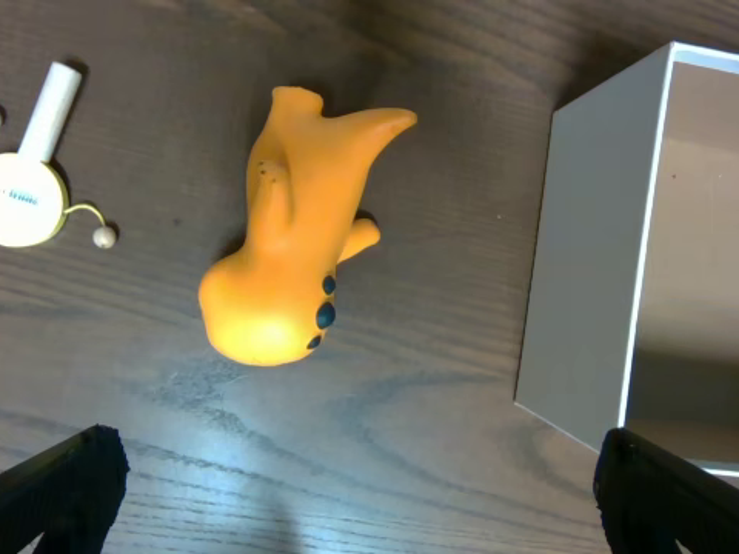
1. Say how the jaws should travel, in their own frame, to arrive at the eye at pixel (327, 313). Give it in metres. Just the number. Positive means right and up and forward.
(-0.012, -0.050, 0.139)
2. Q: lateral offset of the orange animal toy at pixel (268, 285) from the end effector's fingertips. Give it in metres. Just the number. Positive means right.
-0.039
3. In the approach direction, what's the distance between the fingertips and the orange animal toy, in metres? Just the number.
0.137
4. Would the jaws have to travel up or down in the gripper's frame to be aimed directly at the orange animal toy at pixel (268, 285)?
down
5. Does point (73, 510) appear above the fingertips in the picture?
no
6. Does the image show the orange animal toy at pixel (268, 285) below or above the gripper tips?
above
